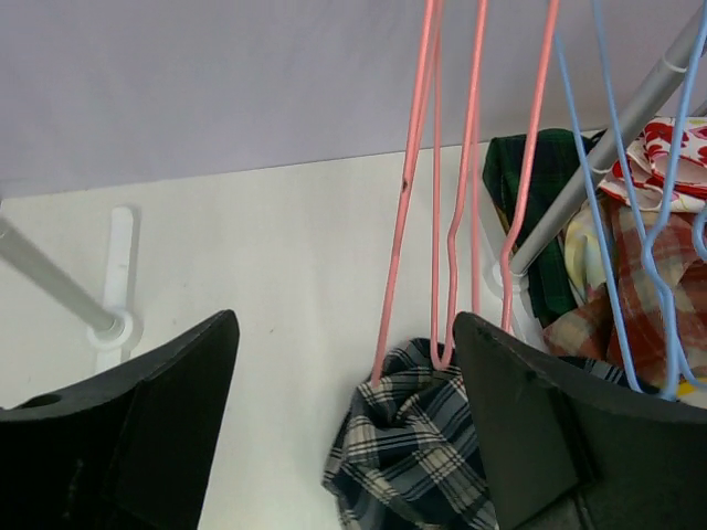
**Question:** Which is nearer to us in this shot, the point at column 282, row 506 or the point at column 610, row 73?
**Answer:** The point at column 282, row 506.

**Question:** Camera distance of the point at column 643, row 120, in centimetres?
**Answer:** About 31.9 centimeters.

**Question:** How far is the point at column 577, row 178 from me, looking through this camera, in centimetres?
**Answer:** About 39.8 centimeters.

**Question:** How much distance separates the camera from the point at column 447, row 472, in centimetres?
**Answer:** About 44.6 centimeters.

